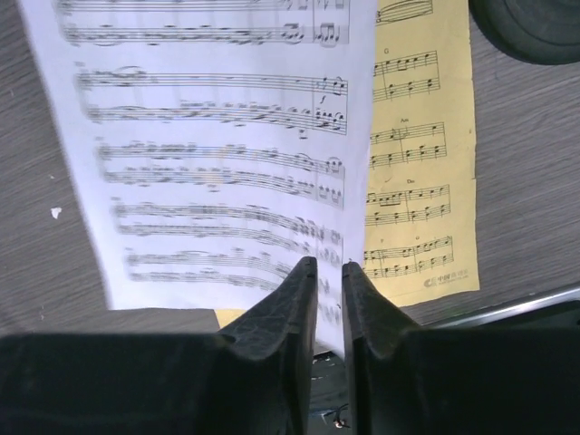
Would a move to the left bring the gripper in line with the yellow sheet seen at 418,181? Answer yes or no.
no

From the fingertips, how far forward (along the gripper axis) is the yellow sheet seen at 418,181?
106 mm

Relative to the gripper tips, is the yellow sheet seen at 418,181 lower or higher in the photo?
higher

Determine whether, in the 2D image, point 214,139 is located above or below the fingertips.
above

